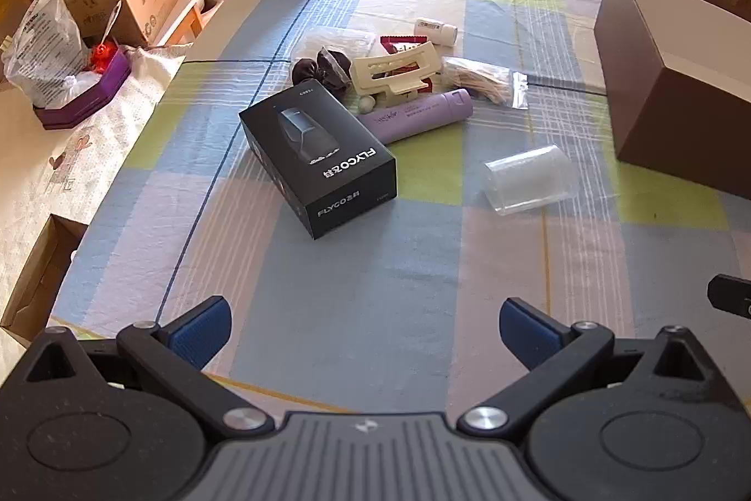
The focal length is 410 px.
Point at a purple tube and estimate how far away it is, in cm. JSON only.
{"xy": [418, 115], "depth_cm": 36.0}
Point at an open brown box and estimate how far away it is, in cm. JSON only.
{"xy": [705, 115], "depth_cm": 25.9}
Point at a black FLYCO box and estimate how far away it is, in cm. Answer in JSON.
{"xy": [318, 164], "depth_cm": 30.0}
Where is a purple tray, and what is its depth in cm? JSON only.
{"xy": [81, 98], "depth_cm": 80.8}
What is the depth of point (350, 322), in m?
0.275
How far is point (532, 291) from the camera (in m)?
0.280
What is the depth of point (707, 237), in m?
0.289
